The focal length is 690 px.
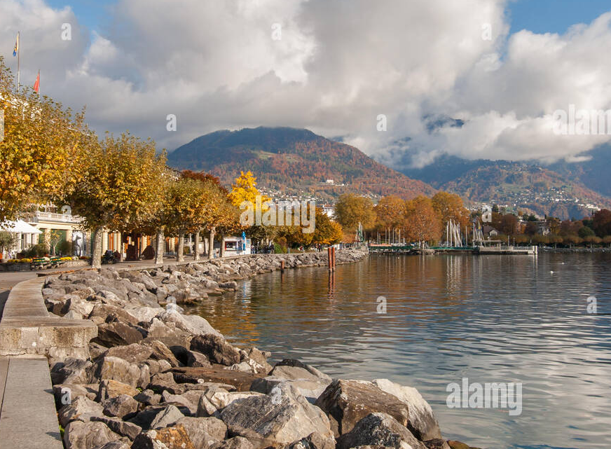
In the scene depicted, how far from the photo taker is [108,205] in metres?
46.0

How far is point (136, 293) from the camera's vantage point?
35.9 metres

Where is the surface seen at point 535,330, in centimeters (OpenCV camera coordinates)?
(978, 454, 2982)

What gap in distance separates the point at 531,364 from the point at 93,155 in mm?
33823

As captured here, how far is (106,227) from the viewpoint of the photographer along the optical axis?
51.8 meters

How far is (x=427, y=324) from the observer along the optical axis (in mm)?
31726

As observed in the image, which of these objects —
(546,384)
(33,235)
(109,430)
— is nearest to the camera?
(109,430)

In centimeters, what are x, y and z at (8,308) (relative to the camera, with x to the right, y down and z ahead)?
(-686, 194, 1574)

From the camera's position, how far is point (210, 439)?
8.52 metres

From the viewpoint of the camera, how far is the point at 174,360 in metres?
16.0

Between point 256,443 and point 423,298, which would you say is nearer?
point 256,443

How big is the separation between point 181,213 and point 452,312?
35.4 metres

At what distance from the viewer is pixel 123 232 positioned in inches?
2900

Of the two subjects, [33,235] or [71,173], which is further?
[33,235]

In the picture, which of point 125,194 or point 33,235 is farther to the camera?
point 33,235

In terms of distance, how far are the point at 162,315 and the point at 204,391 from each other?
10876 mm

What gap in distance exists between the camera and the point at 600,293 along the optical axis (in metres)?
51.5

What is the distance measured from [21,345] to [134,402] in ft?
11.3

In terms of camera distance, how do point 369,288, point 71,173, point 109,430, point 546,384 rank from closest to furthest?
point 109,430, point 546,384, point 71,173, point 369,288

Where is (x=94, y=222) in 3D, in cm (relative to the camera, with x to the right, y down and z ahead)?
(-1447, -14, 4717)

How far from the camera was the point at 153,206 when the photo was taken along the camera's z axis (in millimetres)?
49977

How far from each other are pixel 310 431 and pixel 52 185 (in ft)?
82.2

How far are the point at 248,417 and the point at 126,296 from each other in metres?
24.5
